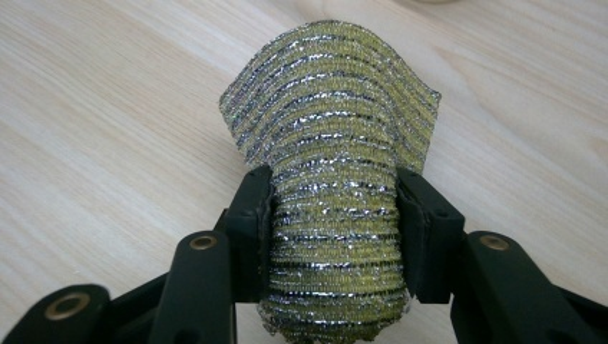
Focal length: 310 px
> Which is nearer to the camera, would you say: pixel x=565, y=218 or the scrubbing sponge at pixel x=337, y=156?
the scrubbing sponge at pixel x=337, y=156
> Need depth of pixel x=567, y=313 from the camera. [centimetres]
about 4.9 centimetres
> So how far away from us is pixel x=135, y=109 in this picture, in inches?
about 6.2 inches
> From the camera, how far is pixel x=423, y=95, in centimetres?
about 11.3 centimetres
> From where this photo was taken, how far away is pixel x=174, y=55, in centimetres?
about 16.2 centimetres
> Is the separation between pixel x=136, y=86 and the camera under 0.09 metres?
no
